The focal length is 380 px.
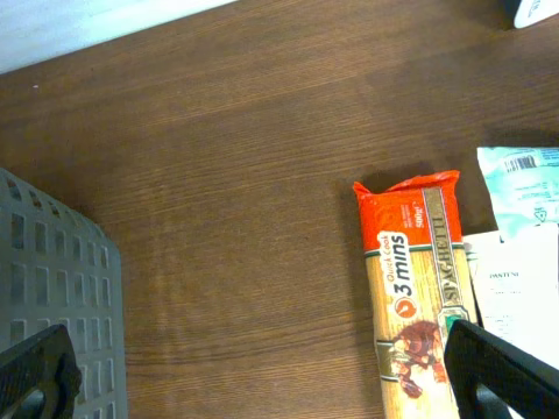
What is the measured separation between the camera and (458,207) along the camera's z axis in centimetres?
36.7

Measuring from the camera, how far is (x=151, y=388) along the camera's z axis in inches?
14.47

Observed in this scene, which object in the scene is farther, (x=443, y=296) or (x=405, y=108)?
(x=405, y=108)

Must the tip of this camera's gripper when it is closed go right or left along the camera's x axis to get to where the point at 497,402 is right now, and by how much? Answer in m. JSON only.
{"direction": "right", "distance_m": 0.052}

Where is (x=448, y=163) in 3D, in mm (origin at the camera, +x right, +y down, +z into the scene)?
(166, -45, 379)

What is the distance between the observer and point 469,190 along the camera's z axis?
0.370m

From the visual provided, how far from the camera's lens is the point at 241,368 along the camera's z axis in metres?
0.360

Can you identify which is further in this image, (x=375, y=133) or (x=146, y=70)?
(x=146, y=70)

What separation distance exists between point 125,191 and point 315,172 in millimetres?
218

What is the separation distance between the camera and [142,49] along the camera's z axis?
0.477 m

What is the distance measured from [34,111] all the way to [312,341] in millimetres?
454

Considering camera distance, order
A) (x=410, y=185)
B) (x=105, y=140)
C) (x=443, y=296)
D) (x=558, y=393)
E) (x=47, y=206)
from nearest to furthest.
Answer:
1. (x=558, y=393)
2. (x=47, y=206)
3. (x=443, y=296)
4. (x=410, y=185)
5. (x=105, y=140)

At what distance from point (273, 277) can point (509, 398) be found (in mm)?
309

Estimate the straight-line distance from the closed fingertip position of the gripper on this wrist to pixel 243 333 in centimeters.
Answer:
28.8

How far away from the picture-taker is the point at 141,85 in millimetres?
463

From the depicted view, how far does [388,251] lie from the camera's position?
33.2 cm

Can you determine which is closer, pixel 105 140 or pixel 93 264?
pixel 93 264

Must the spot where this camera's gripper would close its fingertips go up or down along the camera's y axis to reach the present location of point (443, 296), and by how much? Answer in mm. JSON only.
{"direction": "down", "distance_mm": 38}

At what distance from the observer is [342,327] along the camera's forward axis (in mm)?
356

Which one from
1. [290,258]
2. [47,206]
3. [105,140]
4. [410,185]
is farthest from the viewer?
[105,140]

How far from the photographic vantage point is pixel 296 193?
0.396 meters

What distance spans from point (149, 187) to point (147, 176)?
1.5 cm

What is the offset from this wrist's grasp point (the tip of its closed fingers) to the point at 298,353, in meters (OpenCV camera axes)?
(0.023, 0.101, 0.260)

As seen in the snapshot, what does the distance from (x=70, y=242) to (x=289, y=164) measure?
22.2 centimetres

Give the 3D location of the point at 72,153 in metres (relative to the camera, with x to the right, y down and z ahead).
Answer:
(-0.256, -0.070, 0.454)

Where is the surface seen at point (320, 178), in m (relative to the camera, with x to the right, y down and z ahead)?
(0.042, -0.032, 0.396)

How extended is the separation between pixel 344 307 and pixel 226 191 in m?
0.171
